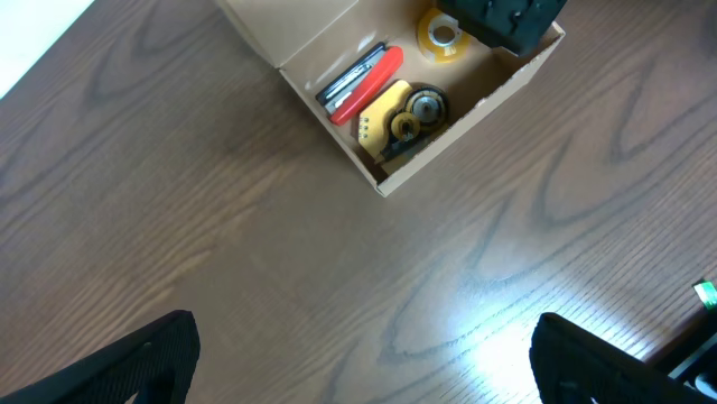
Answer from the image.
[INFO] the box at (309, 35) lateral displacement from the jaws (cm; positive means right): -4.4
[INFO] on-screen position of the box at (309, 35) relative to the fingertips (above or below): above
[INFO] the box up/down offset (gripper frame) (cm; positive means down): -6.4
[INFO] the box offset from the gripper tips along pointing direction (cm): 26.9
